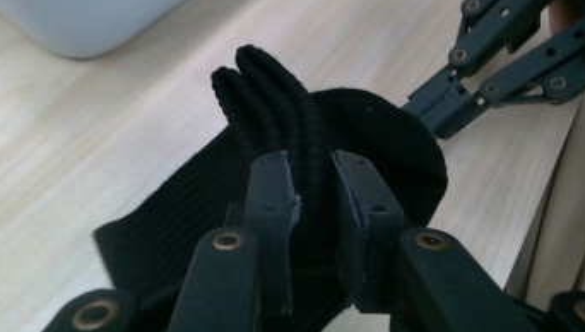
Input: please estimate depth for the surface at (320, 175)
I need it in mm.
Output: about 98mm
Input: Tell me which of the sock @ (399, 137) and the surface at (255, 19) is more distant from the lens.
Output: the surface at (255, 19)
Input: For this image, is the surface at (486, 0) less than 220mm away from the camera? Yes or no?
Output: yes
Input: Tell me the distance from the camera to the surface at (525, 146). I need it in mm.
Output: about 214mm
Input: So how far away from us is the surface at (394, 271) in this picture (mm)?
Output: about 77mm
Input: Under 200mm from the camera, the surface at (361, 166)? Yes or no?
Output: yes
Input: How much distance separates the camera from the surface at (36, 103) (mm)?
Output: about 174mm
